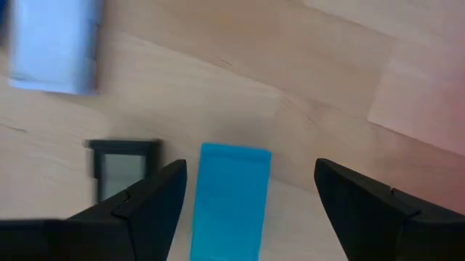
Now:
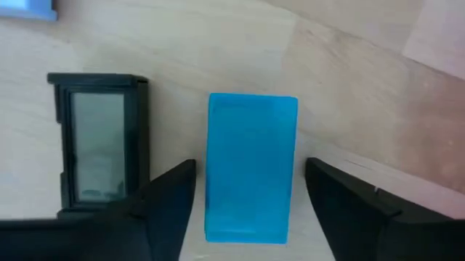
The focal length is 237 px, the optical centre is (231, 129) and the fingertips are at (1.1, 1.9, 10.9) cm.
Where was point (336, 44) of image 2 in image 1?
[314, 112]
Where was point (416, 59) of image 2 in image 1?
[380, 123]
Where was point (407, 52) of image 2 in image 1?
[371, 118]
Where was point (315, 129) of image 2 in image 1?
[293, 178]
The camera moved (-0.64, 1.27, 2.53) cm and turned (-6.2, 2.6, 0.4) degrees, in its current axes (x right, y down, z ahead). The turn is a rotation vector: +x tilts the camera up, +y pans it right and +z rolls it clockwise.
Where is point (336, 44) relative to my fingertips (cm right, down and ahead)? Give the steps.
In image 1: (314, 112)
Lens distortion: small
Corrected for the turn = (314, 112) rotated by (6.2, -2.6, -0.4) degrees = (303, 86)
Shift in y = 86 - 44 = 42 px
Pixels from centre = 86 - 129 = -43 px
Depth = (focal length * move down - pixels from centre * move ahead) / shift = (237 * 1.27 - (-43) * 2.53) / 42 = (300.99 - (-108.79)) / 42 = 409.78 / 42 = 9.8 cm
Right of the camera = (x - centre x) * depth / focal length = (336 - 231) * 9.8 / 237 = 4.3 cm
Down from the camera = (y - centre y) * depth / focal length = (44 - 129) * 9.8 / 237 = -3.5 cm
From the fingertips = (right, down, depth) - fingertips = (4.3, -3.5, 9.8) - (1.1, 1.9, 10.9) = (3.2, -5.4, -1.1) cm
Is that point where the fingertips would close? no
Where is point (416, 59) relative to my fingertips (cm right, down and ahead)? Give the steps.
In image 1: (380, 123)
Lens distortion: small
Corrected for the turn = (380, 123) rotated by (6.2, -2.6, -0.4) degrees = (366, 97)
Shift in x = 366 - 416 = -50 px
Pixels from centre = 366 - 231 = 135 px
Depth = (focal length * move right - pixels from centre * move ahead) / shift = (237 * (-0.64) - 135 * 2.53) / (-50) = (-151.68 - 341.55) / (-50) = -493.23 / (-50) = 9.9 cm
Right of the camera = (x - centre x) * depth / focal length = (416 - 231) * 9.9 / 237 = 7.7 cm
Down from the camera = (y - centre y) * depth / focal length = (59 - 129) * 9.9 / 237 = -2.9 cm
From the fingertips = (right, down, depth) - fingertips = (7.7, -2.9, 9.9) - (1.1, 1.9, 10.9) = (6.6, -4.8, -1.0) cm
Is that point where the fingertips would close? no
